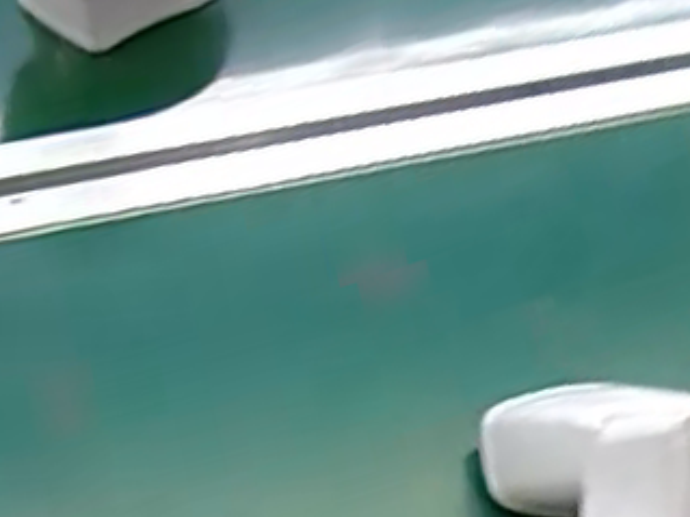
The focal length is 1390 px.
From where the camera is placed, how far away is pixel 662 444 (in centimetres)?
35.7

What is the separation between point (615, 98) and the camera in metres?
0.524

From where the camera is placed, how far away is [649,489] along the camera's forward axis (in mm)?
361

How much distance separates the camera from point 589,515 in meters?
0.371
